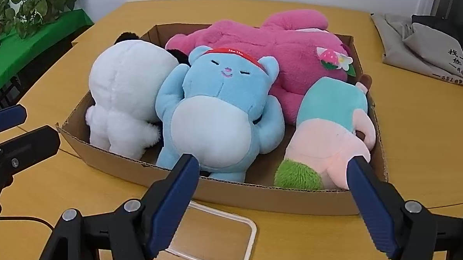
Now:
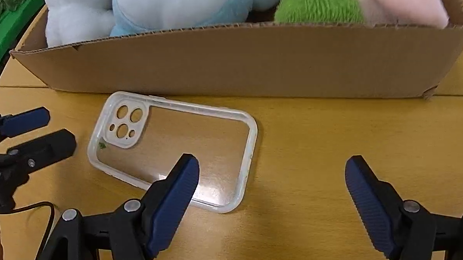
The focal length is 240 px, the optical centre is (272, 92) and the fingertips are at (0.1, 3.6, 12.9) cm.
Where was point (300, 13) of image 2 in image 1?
[289, 180]
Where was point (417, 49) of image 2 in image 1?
[348, 200]
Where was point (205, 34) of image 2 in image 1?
[233, 186]
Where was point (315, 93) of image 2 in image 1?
[292, 212]
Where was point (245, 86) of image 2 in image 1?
[251, 205]
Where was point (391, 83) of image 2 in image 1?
[337, 210]
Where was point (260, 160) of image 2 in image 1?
[256, 247]
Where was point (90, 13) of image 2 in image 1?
[136, 124]
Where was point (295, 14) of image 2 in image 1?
[286, 180]
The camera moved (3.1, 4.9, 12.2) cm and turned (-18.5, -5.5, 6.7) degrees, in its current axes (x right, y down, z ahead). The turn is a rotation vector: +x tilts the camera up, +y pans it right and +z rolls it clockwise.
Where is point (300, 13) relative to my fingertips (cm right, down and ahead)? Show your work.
Same point in image 1: (289, 180)
Lens distortion: too large to triangulate
Depth ≈ 11.8 cm
Right of the camera ≈ 1.5 cm
Down from the camera ≈ -4.1 cm
From the fingertips = (right, down, depth) − fingertips = (1.5, -4.1, 11.8) − (0.1, 3.6, 12.9) = (1.4, -7.7, -1.1) cm
Between the fingers? no
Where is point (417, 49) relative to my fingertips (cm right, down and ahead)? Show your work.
Same point in image 1: (348, 200)
Lens distortion: too large to triangulate
Depth ≈ 11.2 cm
Right of the camera ≈ 7.9 cm
Down from the camera ≈ -2.4 cm
From the fingertips = (right, down, depth) − fingertips = (7.9, -2.4, 11.2) − (0.1, 3.6, 12.9) = (7.8, -6.0, -1.7) cm
Between the fingers? no
